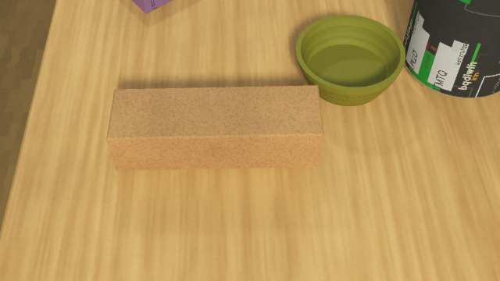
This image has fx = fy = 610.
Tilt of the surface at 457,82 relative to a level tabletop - 90°
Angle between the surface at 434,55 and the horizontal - 90°
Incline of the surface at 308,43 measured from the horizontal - 72°
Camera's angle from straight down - 38°
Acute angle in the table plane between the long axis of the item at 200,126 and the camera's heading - 90°
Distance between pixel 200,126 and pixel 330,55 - 0.10 m
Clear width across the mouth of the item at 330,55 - 0.06 m
